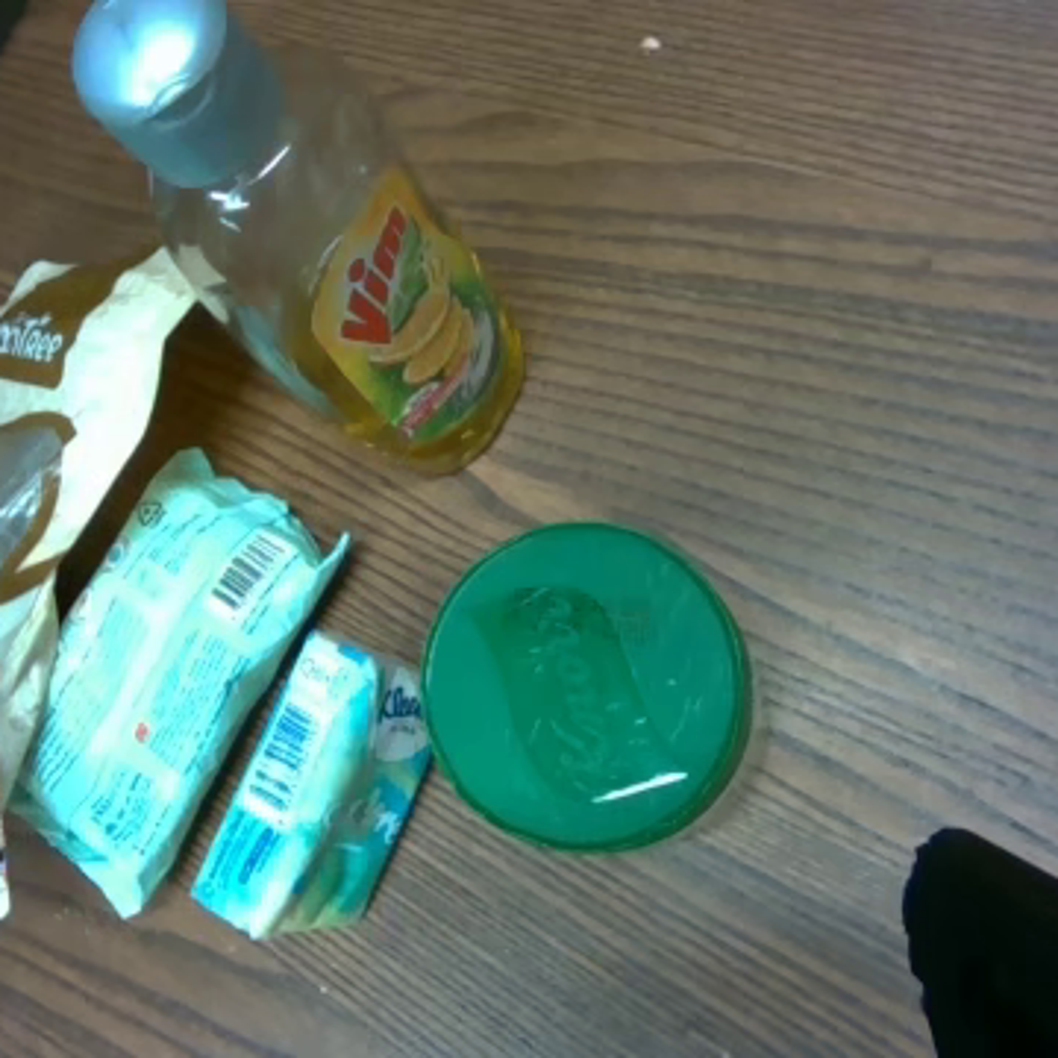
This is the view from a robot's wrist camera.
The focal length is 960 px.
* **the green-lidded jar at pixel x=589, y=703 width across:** 6.5 cm.
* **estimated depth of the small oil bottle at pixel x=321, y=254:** 20.2 cm.
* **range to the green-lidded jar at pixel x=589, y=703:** 18.8 cm.
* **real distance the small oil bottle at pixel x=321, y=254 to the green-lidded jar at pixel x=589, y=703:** 10.8 cm.
